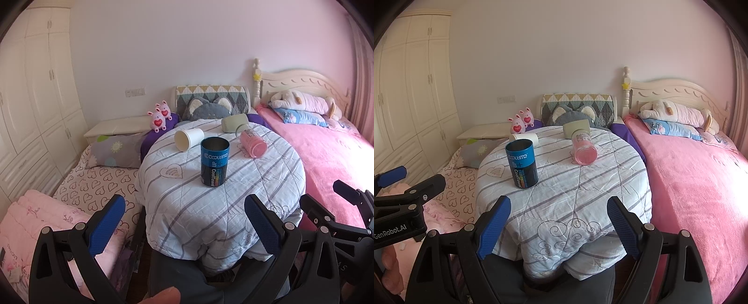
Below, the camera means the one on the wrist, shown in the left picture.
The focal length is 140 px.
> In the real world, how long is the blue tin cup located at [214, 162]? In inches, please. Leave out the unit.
4.8
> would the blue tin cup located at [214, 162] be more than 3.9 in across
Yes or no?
No.
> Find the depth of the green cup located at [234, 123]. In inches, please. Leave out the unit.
21.6
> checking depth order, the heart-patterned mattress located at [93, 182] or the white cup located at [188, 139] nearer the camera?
white cup
